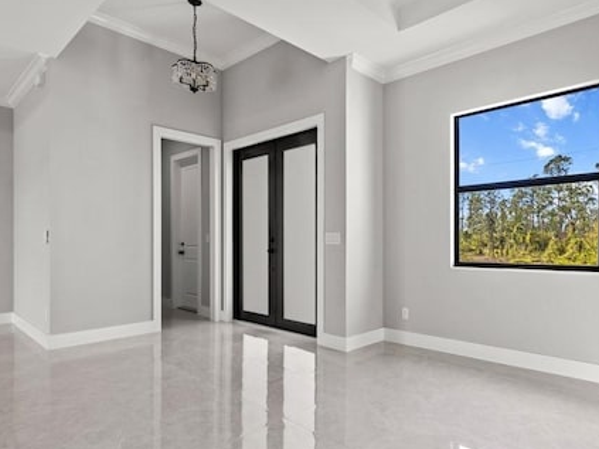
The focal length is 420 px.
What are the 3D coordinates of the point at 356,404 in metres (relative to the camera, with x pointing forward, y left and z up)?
(2.75, -0.39, -1.22)

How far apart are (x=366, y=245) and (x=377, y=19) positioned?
2.12 m

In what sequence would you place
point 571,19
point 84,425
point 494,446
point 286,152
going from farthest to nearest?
point 286,152, point 571,19, point 84,425, point 494,446

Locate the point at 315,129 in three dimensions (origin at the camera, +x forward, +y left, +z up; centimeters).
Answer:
(481, -20, 105)

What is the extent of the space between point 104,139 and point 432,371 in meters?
4.18

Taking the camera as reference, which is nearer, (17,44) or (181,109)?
(17,44)

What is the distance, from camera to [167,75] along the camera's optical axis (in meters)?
5.46

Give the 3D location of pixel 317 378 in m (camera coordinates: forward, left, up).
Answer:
(3.31, -0.16, -1.24)

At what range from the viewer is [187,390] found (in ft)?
10.3

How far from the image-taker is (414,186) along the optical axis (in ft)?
14.2

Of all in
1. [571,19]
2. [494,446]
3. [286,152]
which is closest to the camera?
[494,446]

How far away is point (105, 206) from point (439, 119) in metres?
3.69

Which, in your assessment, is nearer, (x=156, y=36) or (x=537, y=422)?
(x=537, y=422)

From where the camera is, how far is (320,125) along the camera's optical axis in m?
4.58

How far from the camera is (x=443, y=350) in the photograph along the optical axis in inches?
156

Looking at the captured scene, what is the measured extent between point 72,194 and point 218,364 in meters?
2.43

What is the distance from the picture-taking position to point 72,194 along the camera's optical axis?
472cm

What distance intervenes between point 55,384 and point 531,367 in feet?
12.5

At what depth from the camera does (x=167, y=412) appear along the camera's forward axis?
8.94 ft

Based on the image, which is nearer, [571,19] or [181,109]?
[571,19]

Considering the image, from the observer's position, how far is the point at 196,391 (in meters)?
3.09

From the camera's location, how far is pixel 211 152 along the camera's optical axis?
5.97 meters

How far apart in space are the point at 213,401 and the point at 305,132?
3.13m
